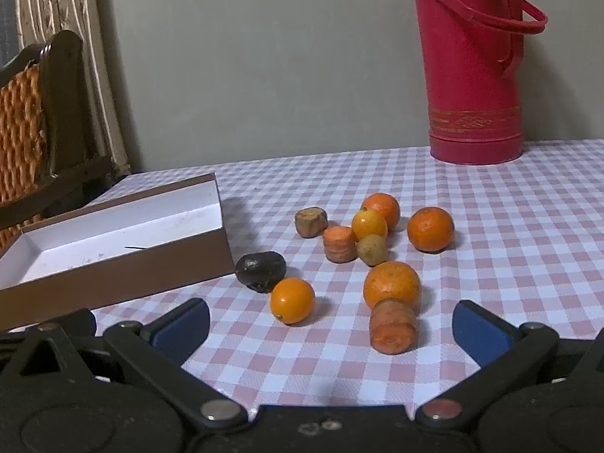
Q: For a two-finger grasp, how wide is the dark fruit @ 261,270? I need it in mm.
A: 41 mm.
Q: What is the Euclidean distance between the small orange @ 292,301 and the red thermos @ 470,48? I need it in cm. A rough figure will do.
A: 40 cm.
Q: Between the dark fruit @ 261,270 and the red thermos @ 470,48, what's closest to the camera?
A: The dark fruit.
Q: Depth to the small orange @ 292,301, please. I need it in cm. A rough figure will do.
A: 25 cm.
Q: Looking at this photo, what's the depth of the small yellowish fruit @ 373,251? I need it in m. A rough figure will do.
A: 0.30 m.
